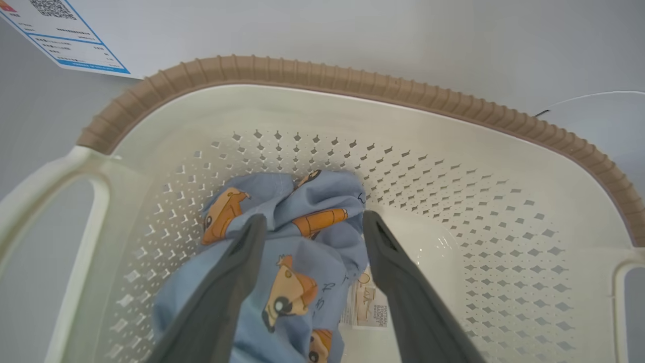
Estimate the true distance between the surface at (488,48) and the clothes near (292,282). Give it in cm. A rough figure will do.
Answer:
19 cm.
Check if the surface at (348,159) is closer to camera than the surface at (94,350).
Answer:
No.
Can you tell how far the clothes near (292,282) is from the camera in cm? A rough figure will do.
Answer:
13 cm.
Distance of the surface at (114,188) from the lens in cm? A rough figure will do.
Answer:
12 cm.
